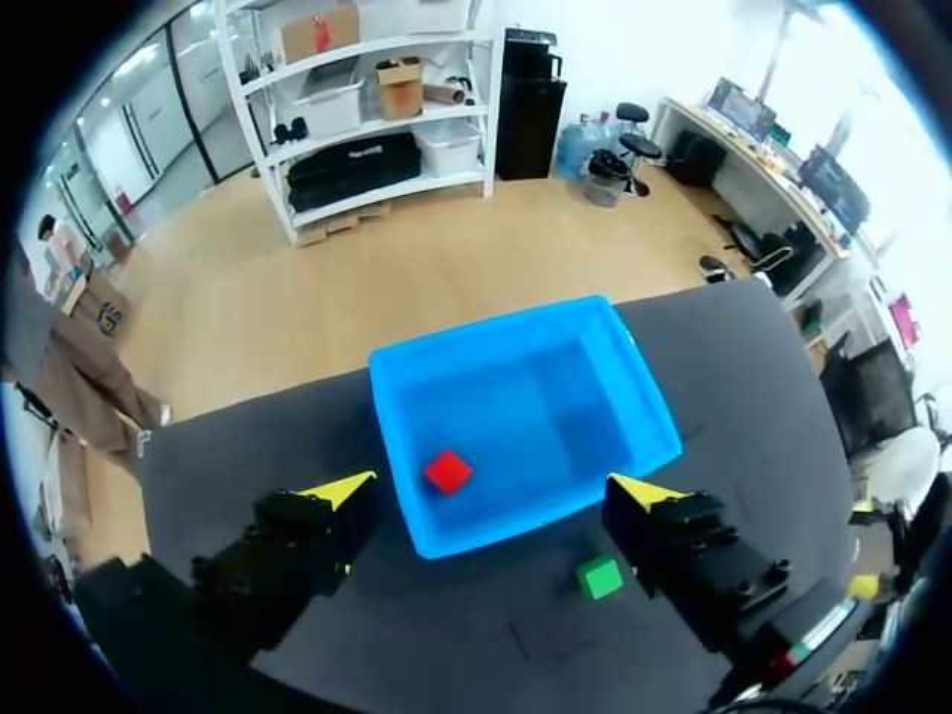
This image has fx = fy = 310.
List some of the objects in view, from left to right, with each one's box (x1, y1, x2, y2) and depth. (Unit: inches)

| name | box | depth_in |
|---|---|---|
| white metal shelf | [265, 103, 488, 167] | 40.2 |
| black duffel bag | [287, 131, 421, 211] | 47.1 |
| white metal shelf | [292, 162, 485, 228] | 55.3 |
| blue plastic bin | [369, 296, 681, 559] | 12.1 |
| white plastic storage box | [414, 119, 482, 176] | 50.0 |
| red cube | [424, 451, 472, 495] | 9.6 |
| blue water jug | [555, 113, 595, 181] | 59.2 |
| green cube | [576, 555, 623, 599] | 8.3 |
| black stool | [616, 103, 663, 196] | 58.0 |

